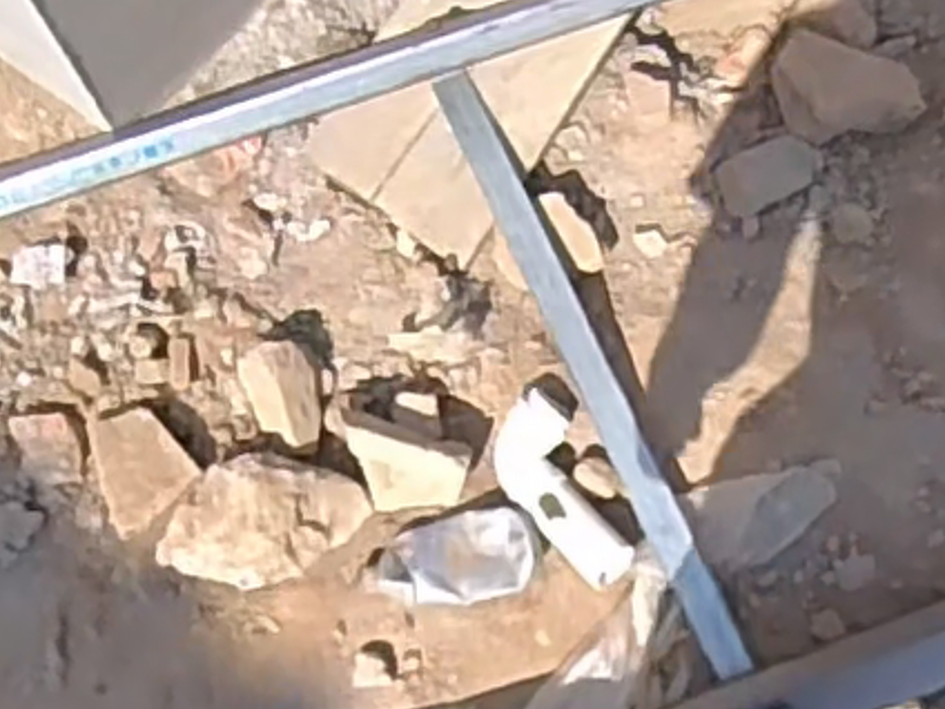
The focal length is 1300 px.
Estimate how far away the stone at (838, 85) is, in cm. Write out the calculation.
Edges: (771, 64), (921, 116)
Physical span ≈ 17.0 cm
Span in pixels = √((921 − 771)² + (116 − 64)²) = 159 px
Distance from the camera = focal length × physical span ÷ span in pixels = 1300 × 17.0 ÷ 159 = 139.0 cm
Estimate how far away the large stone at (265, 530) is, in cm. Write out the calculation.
Edges: (169, 518), (370, 518)
Physical span ≈ 19.0 cm
Span in pixels = 370 − 169 = 201 px
Distance from the camera = focal length × physical span ÷ span in pixels = 1300 × 19.0 ÷ 201 = 122.9 cm
